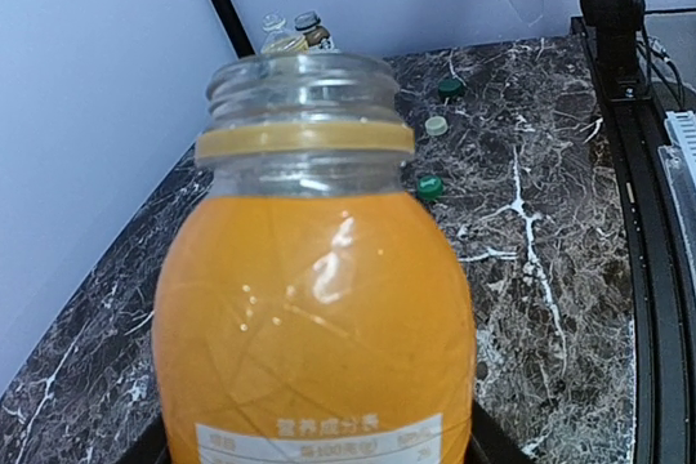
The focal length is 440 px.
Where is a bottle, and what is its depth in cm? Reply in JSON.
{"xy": [315, 342], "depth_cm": 5.3}
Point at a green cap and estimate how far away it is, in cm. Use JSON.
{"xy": [429, 187], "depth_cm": 48.6}
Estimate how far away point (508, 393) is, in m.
0.282
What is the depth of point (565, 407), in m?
0.253
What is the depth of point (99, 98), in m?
0.692
